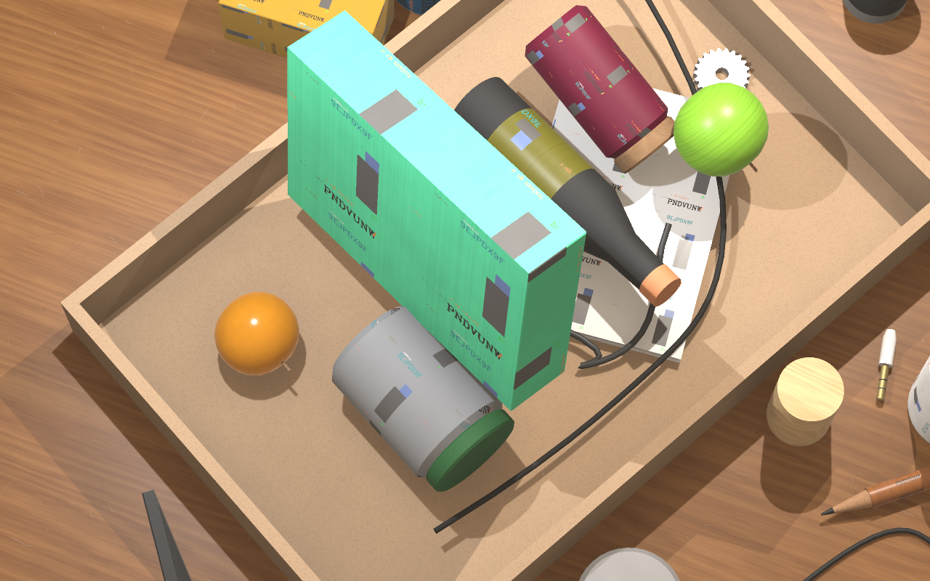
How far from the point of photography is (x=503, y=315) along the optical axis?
6.458 feet

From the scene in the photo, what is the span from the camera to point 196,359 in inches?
85.12

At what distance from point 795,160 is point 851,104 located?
0.08 metres

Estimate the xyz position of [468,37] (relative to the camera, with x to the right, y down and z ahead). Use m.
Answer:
(0.003, -0.214, 2.254)

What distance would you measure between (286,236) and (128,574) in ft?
1.00

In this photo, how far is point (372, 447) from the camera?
7.021 ft

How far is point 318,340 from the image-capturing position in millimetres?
2168

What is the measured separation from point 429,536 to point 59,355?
33.5 cm

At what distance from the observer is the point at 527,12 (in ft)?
7.42

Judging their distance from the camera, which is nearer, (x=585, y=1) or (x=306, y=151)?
(x=306, y=151)

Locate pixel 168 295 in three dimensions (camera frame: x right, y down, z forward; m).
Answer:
(-0.242, 0.004, 2.179)

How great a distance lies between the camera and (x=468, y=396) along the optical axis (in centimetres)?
206.6

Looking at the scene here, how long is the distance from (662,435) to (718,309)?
6.11 inches

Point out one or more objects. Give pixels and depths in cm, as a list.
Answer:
- jar (601, 88): 214.6 cm
- cylinder (804, 401): 208.1 cm

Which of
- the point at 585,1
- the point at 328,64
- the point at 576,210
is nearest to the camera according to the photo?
the point at 328,64

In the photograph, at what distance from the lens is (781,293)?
2184mm

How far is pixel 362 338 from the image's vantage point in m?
2.08

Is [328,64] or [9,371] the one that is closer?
[328,64]
